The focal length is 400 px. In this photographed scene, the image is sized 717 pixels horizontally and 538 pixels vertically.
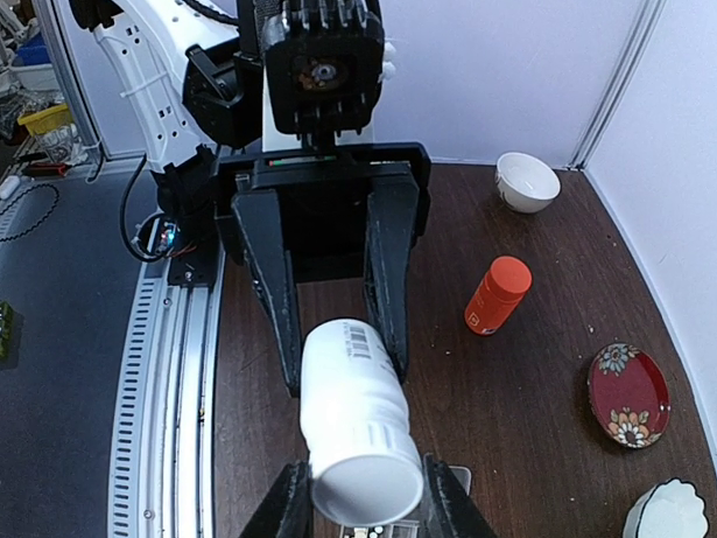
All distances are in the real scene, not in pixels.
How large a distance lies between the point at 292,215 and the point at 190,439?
1.157ft

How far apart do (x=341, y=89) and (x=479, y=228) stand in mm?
539

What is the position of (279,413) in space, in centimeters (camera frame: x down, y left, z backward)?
(16.4, 9.0, -42.4)

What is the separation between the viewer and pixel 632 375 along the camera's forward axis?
0.465 metres

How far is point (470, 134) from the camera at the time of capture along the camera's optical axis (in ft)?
2.386

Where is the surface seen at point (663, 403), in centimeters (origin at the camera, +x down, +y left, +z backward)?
(19.5, -44.2, -43.1)

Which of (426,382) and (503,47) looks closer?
(426,382)

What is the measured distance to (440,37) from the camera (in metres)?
0.558

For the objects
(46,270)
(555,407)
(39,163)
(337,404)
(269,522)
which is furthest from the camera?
(39,163)

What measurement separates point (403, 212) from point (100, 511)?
46.2cm

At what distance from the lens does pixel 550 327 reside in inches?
20.31

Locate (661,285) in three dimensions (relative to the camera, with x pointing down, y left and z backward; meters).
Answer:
(0.030, -0.549, -0.571)

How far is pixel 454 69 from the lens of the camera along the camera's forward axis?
1.996ft

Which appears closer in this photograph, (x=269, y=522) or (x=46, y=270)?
(x=269, y=522)

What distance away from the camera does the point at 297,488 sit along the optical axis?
79 millimetres

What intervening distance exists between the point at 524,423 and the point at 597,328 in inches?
8.07

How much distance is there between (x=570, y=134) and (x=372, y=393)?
2.795ft

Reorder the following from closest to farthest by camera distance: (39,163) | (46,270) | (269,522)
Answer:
(269,522), (46,270), (39,163)

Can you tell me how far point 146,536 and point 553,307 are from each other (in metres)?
0.609

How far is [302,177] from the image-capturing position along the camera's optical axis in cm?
15.7

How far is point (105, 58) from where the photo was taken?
49.7cm

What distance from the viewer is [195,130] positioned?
0.431 metres

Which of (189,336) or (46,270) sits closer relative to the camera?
(189,336)
